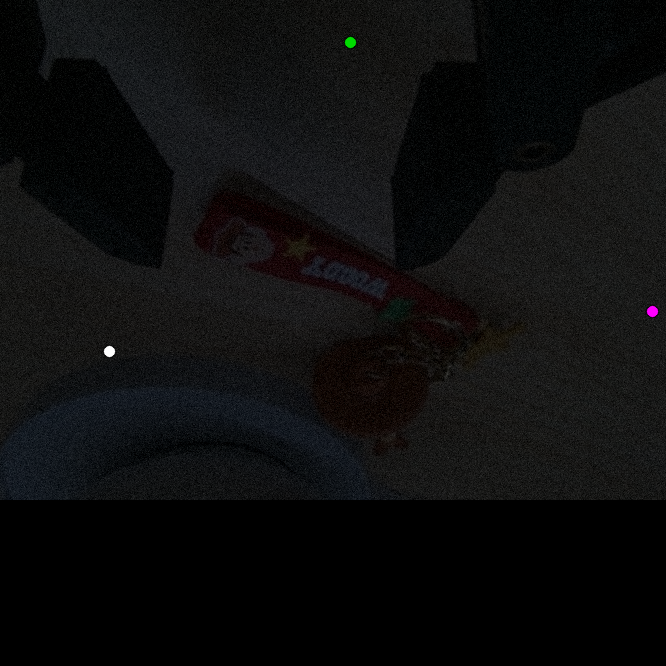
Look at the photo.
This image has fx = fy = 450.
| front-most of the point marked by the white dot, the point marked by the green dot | The point marked by the green dot. |
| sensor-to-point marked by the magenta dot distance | 17.6 cm. |
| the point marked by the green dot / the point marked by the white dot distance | 14.2 cm. |
